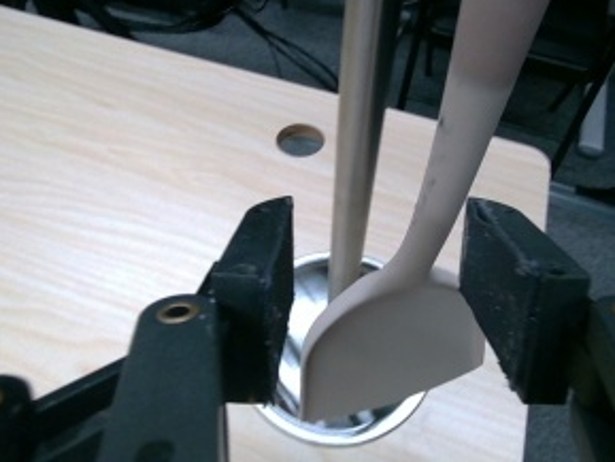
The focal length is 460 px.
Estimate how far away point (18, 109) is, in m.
0.485
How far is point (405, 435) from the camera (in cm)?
30.7
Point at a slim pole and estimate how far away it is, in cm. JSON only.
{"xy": [364, 111], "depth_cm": 17.4}
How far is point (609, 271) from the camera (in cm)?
112.5
